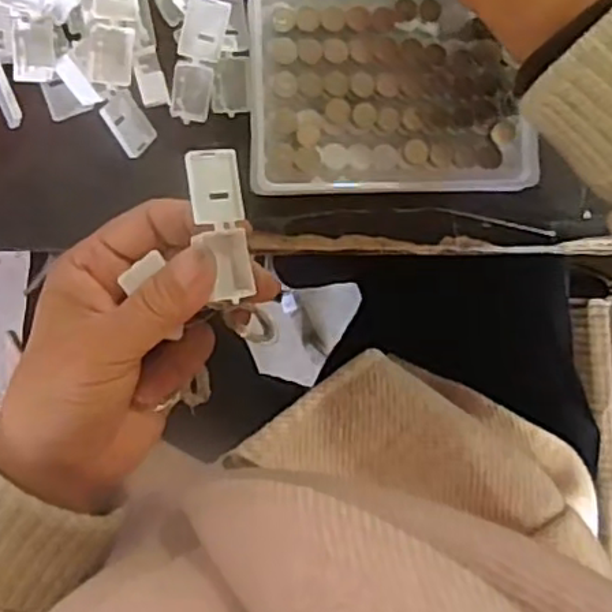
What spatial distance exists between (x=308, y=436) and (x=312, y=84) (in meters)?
0.187

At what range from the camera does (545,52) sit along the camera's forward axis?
289 mm

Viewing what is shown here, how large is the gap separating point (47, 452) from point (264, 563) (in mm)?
96

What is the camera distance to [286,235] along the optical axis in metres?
0.371

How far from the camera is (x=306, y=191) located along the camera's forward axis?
35.1 centimetres

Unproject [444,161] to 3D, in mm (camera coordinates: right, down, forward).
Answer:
(61, -66, 353)

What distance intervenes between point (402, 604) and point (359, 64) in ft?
0.721

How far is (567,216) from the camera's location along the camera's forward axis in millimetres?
395

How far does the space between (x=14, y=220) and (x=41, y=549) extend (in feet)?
0.472

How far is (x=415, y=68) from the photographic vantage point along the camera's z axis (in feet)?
1.146

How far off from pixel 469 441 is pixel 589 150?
0.635 ft

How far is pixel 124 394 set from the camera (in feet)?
0.967

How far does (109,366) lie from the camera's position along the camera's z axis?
0.925 ft

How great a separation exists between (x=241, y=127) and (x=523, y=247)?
0.502ft

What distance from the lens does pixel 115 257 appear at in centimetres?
30.4

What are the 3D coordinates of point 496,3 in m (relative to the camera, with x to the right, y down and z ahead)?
(0.071, -0.116, 0.295)

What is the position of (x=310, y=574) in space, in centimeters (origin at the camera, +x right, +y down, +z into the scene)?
(0.0, 7.7, 23.9)

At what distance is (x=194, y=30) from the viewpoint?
1.100ft
